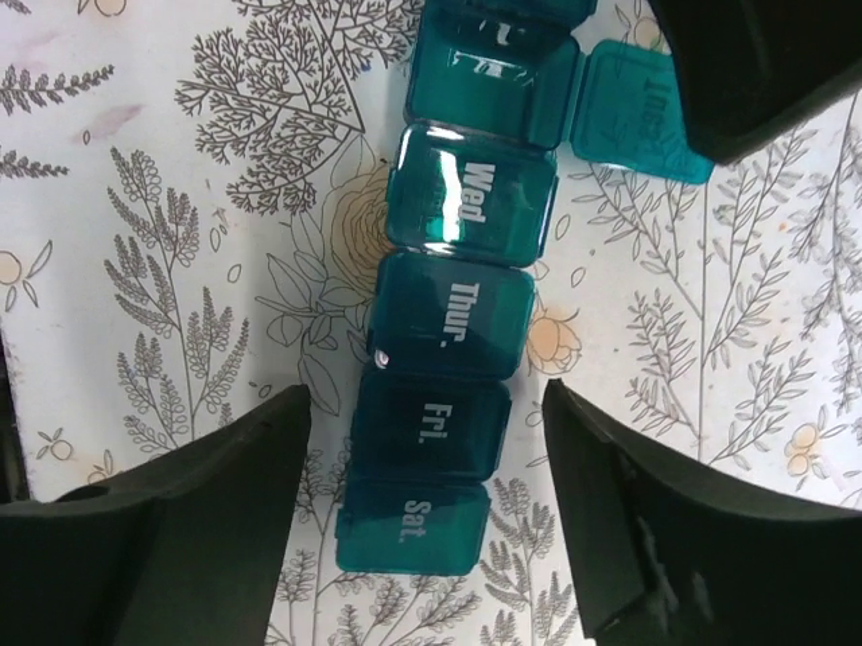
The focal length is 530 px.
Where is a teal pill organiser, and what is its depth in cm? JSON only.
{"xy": [472, 195], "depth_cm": 12.6}
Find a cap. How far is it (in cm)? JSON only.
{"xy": [450, 316], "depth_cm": 13.0}
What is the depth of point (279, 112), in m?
0.138
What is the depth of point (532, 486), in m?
0.169
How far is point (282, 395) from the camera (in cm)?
13.4
